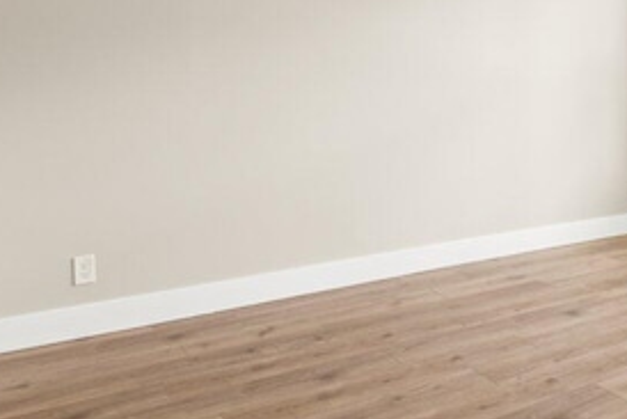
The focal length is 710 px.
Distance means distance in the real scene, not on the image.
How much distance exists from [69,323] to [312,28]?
1837 mm

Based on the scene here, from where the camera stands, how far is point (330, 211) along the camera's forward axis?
4.13 meters

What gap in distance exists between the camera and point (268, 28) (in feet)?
12.6

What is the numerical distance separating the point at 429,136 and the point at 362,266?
0.87 m

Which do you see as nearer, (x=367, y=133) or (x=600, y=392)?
(x=600, y=392)

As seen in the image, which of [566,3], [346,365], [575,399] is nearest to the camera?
[575,399]

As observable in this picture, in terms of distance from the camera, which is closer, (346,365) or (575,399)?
(575,399)

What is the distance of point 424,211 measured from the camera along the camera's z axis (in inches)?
172

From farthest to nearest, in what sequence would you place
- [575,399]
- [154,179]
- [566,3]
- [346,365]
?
[566,3] → [154,179] → [346,365] → [575,399]

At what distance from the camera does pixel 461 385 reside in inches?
113

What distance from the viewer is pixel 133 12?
11.8 ft

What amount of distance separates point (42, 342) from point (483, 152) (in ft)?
8.42

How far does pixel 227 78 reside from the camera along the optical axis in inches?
149

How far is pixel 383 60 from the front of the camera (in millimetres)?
4109

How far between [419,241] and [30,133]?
2143mm

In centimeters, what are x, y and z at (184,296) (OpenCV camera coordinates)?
(-60, 41, 387)

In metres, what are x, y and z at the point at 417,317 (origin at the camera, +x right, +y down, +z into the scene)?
(0.54, 0.53, 3.65)

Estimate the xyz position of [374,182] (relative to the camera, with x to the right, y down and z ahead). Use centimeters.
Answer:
(37, -16, 421)

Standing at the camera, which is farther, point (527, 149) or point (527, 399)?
point (527, 149)

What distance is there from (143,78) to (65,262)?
903 millimetres

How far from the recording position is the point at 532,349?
10.3 ft

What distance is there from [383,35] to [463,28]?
1.90ft

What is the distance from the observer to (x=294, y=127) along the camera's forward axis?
157 inches
